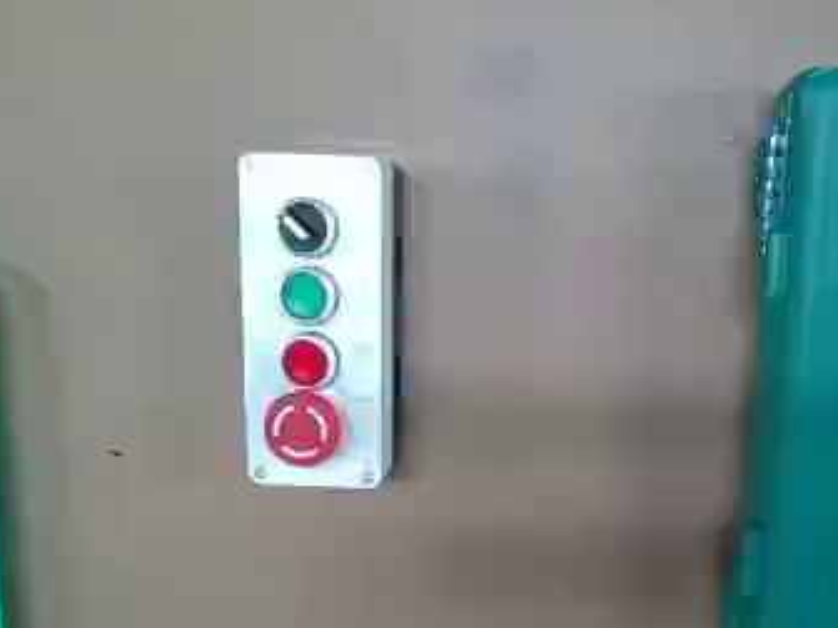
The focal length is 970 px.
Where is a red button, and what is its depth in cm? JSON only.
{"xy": [303, 424], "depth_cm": 49.4}
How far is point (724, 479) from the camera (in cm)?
57.2
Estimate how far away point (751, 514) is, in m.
0.53
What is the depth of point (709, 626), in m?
0.59
